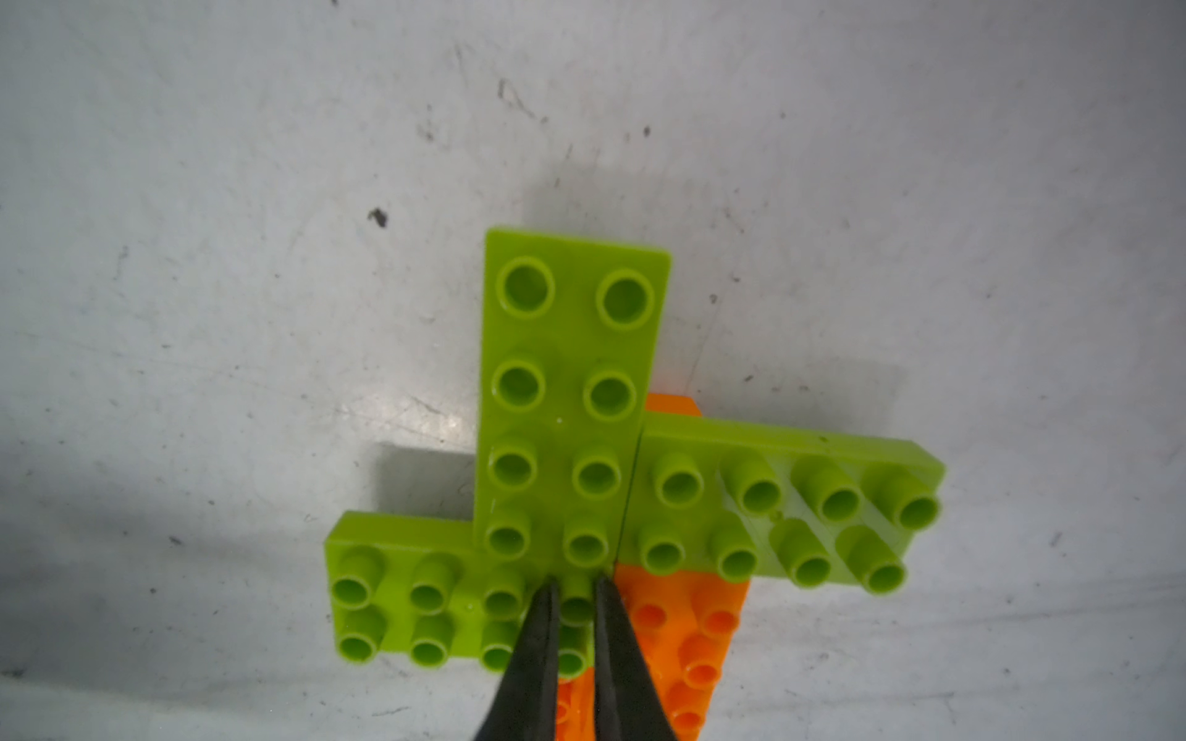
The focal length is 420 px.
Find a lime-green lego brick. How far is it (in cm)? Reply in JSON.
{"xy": [792, 467], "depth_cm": 8.4}
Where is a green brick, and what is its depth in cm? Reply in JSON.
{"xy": [422, 598], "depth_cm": 9.2}
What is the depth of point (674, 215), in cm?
8.7
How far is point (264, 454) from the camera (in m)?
0.103
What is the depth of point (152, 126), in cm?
7.9
